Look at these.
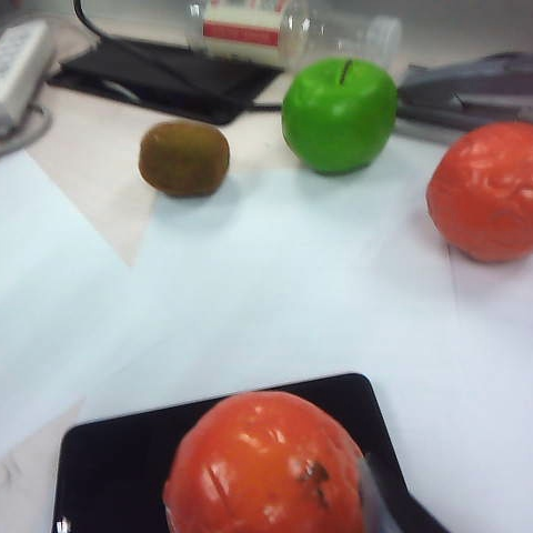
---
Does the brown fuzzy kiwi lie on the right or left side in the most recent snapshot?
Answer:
Left
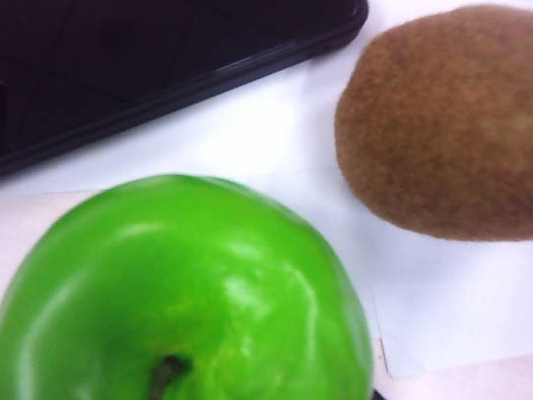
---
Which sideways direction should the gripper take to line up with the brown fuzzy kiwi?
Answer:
Right
